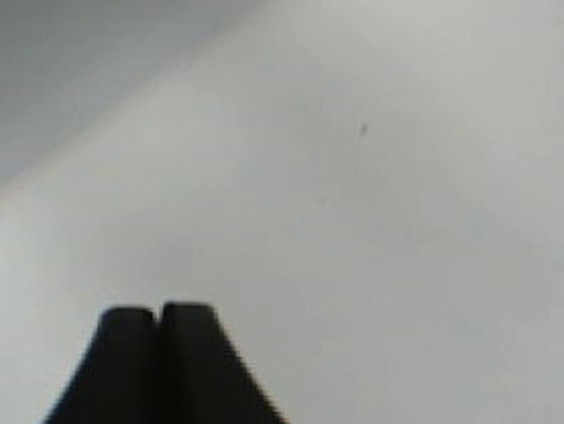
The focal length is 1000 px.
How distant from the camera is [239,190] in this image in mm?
353

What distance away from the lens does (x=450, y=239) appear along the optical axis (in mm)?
357

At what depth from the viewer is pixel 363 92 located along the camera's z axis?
359 millimetres

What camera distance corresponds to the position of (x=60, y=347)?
0.345 metres

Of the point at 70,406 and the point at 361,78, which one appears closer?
the point at 70,406

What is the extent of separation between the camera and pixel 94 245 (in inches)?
13.73

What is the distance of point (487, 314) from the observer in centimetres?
35.6

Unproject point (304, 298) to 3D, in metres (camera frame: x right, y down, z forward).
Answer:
(0.007, 0.029, 0.352)

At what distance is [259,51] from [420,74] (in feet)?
0.187

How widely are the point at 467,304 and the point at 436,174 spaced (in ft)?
0.148

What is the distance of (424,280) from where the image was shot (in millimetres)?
356

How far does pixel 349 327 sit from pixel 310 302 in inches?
0.60

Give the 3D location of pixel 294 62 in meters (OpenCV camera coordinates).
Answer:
(0.005, -0.053, 0.358)

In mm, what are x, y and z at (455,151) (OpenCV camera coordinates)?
(60, -21, 360)

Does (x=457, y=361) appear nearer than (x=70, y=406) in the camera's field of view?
No

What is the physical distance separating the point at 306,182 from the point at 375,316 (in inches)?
2.00

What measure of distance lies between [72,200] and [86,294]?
3.3cm

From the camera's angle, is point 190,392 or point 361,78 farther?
point 361,78

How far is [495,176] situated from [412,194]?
2.9 centimetres

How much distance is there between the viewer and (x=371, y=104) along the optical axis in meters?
0.359

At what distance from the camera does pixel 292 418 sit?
0.349 metres
